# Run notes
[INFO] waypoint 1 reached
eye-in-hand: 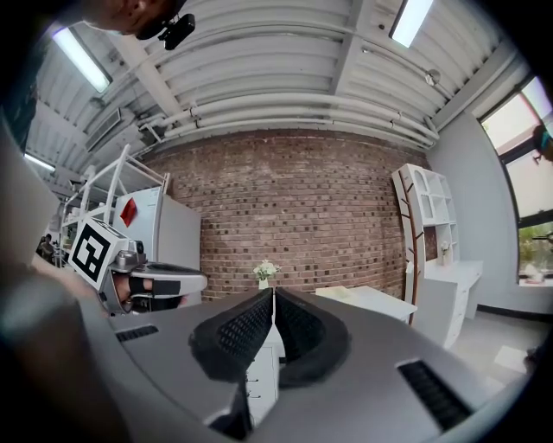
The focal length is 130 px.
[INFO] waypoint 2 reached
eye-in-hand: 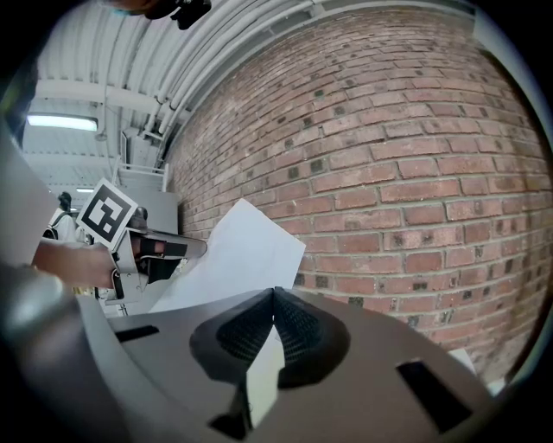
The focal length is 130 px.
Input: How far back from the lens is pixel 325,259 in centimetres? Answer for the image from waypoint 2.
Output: 35.5 cm
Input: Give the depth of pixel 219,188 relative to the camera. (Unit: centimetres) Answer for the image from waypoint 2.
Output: 64.9 cm
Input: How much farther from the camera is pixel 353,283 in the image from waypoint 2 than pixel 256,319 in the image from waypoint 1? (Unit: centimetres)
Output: 22.9 cm
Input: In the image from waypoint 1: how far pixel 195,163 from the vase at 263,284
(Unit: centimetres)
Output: 146.8 cm
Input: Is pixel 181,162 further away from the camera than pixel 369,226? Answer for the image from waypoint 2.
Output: yes
